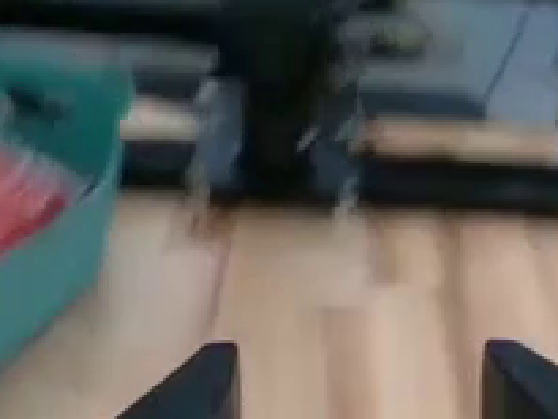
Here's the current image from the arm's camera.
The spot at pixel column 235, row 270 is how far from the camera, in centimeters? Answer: 56.6
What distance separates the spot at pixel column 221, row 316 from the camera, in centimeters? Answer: 51.9
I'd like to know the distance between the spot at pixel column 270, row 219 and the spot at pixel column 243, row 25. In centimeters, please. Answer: 13.6
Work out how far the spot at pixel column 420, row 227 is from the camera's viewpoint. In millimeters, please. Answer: 630
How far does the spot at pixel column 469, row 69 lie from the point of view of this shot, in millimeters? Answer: 3306
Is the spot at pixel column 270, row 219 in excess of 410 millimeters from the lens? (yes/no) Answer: yes
